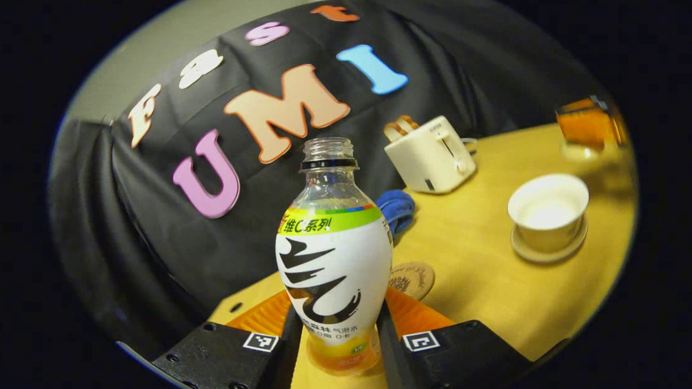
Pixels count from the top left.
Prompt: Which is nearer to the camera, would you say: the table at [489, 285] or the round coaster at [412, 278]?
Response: the table

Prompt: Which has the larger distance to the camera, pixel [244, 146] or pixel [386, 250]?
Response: pixel [244, 146]

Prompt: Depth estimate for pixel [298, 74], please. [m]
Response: ~0.523 m

